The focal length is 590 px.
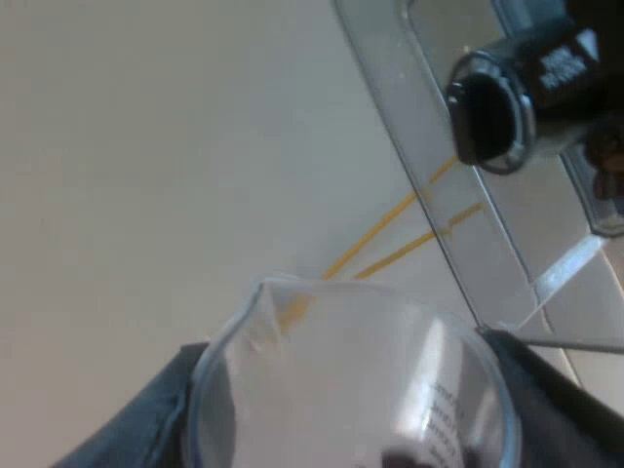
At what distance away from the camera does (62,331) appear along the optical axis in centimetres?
80.1

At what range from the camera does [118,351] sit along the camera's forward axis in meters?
0.813

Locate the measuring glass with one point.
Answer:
[351,390]

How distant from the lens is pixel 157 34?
855 mm

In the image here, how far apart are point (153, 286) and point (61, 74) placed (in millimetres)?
319

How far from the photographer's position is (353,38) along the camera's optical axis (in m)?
0.906

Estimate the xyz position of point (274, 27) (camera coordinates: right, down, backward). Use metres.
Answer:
(-0.068, -0.332, -0.893)

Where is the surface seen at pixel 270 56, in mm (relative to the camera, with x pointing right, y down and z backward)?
(-74, -290, -892)

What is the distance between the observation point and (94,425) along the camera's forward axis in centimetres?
79.9

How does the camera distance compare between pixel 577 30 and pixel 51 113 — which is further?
pixel 51 113

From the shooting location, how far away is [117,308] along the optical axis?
81.8 centimetres

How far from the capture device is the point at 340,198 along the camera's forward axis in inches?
35.53

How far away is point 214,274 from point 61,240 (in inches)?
8.25

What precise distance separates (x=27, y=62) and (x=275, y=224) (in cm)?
40.4

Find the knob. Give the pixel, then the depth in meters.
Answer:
(496,106), 0.144 meters

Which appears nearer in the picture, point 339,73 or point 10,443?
point 10,443

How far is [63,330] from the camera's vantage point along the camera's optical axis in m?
0.801

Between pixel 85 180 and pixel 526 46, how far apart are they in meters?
0.779

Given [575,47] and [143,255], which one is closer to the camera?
[575,47]
